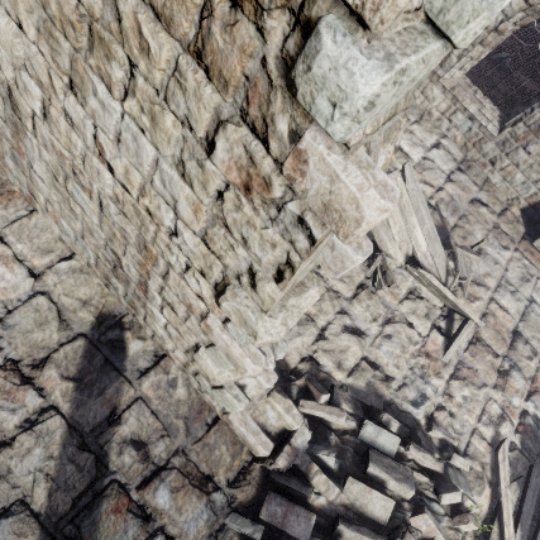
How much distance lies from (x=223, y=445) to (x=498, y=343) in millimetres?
6436

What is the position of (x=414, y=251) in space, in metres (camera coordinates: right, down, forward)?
(2.95, -0.42, 8.43)

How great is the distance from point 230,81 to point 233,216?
0.91 meters

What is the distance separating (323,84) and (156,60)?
3.98ft

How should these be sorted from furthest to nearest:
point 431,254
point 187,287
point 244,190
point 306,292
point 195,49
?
point 431,254
point 187,287
point 306,292
point 244,190
point 195,49

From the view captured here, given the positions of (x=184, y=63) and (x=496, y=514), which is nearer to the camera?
(x=184, y=63)

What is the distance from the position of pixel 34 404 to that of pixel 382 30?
5.54 metres

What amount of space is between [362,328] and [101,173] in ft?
18.1

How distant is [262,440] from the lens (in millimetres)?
5502

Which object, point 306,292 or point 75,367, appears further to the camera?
point 75,367

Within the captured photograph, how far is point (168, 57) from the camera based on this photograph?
220 centimetres

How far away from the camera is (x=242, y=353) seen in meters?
3.98

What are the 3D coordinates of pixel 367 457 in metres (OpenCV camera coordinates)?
(1.43, 2.75, 6.27)

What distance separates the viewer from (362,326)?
7628 mm

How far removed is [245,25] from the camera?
1.78m

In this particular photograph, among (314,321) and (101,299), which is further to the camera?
(314,321)

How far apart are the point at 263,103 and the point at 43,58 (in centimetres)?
227

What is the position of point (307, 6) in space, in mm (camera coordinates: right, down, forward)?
(149, -1043, 1537)

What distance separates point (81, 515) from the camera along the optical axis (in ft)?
16.2

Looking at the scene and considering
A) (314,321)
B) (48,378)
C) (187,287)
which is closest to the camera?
(187,287)

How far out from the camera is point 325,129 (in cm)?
174

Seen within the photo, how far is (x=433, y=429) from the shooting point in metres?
7.35

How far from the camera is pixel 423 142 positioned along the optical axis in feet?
34.6
